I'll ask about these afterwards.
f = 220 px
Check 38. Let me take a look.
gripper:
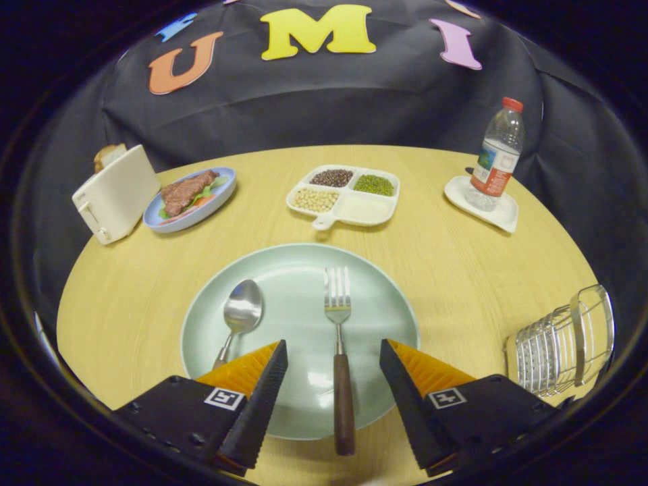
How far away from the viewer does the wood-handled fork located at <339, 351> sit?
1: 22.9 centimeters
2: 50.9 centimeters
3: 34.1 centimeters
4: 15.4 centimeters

4: 15.4 centimeters

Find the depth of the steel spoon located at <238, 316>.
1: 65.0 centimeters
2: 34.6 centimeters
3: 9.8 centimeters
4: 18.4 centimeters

4: 18.4 centimeters

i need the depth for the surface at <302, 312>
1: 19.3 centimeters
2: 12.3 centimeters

1: 19.3 centimeters

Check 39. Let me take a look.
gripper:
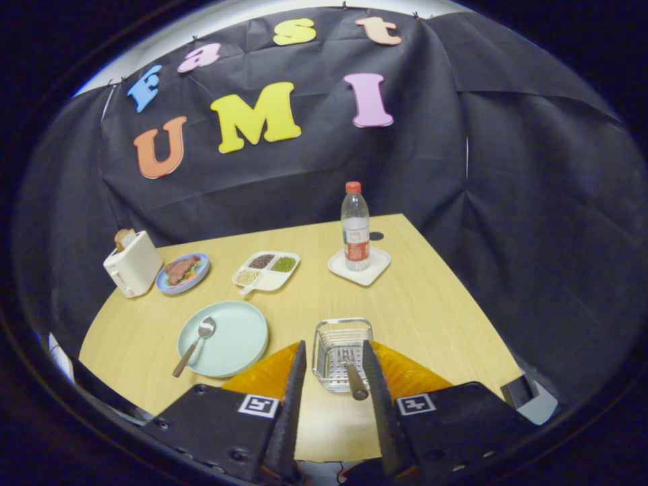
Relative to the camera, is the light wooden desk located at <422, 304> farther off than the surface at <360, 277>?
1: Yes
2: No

2: No

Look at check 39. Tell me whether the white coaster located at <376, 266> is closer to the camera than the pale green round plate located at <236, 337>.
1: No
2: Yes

1: No

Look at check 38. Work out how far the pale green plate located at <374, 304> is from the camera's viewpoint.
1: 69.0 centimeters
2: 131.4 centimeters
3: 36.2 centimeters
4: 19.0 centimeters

4: 19.0 centimeters

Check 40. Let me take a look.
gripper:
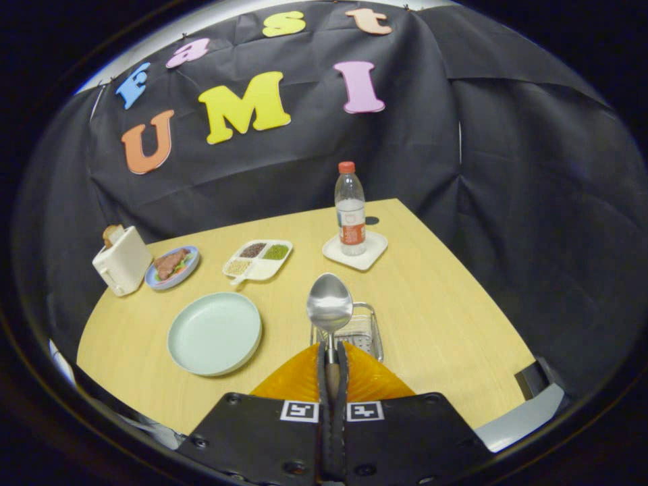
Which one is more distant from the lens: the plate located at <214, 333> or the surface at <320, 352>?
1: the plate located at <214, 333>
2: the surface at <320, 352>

1: the plate located at <214, 333>

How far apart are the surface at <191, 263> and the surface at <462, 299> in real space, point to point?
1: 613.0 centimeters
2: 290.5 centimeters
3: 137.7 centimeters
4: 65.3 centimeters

4: 65.3 centimeters

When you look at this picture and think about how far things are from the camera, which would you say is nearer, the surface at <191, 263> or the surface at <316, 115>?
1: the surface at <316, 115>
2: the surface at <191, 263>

2: the surface at <191, 263>

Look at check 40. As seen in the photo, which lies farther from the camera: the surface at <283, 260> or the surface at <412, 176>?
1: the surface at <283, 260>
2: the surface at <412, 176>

2: the surface at <412, 176>

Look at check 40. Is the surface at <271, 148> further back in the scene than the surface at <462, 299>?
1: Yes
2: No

1: Yes

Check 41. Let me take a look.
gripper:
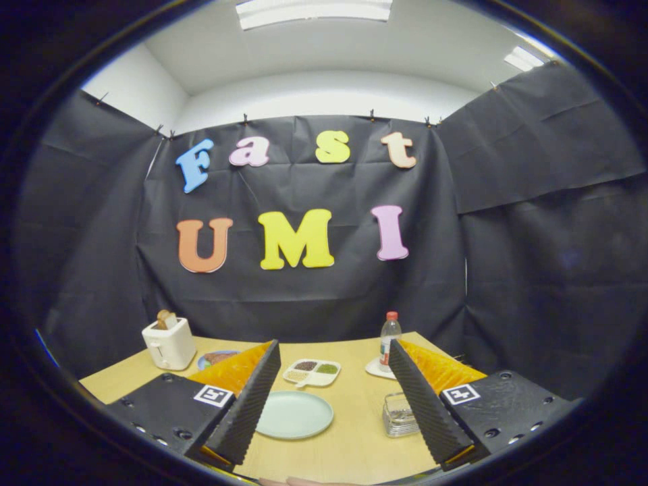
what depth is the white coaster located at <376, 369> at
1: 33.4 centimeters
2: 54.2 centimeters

2: 54.2 centimeters

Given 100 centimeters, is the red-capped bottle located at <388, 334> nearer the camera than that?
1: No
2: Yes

2: Yes

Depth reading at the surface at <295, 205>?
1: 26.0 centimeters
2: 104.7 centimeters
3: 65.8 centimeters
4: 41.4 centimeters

2: 104.7 centimeters

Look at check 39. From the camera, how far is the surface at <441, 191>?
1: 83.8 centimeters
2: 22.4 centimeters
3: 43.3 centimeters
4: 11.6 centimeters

1: 83.8 centimeters

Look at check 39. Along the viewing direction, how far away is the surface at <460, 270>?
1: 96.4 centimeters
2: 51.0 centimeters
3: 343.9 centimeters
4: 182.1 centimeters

1: 96.4 centimeters

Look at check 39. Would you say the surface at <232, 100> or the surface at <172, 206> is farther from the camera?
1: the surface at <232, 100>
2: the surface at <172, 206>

2: the surface at <172, 206>

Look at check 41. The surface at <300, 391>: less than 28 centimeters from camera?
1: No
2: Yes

1: No

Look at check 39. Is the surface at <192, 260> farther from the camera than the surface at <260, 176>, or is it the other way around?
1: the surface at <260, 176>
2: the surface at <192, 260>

1: the surface at <260, 176>

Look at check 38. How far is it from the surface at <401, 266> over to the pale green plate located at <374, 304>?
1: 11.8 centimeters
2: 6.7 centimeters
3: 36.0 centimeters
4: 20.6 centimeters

2: 6.7 centimeters

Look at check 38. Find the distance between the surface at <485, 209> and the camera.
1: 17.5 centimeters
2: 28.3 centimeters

2: 28.3 centimeters

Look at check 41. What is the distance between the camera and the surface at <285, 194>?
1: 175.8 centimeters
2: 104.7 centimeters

2: 104.7 centimeters

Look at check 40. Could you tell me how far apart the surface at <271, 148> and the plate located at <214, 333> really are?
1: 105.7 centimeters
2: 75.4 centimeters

2: 75.4 centimeters

